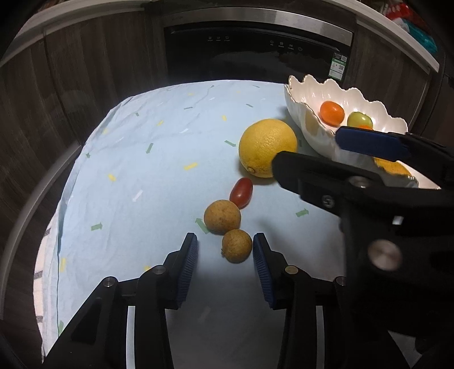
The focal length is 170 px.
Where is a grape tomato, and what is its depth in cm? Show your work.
Position in the image: (241, 192)
Edges: (233, 187), (251, 197)
Size in the image = √((251 − 233)² + (197 − 187)²) = 21 px
True size ≈ 1.8 cm
Distance from the camera = focal length × true size ÷ size in the image = 170 × 1.8 ÷ 21 = 14.6 cm
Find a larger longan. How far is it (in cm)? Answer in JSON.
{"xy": [222, 217], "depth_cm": 12.1}
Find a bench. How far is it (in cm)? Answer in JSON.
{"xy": [136, 170], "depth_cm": 17.1}
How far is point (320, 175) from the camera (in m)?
0.057
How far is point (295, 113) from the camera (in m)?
0.179
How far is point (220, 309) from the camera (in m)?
0.099
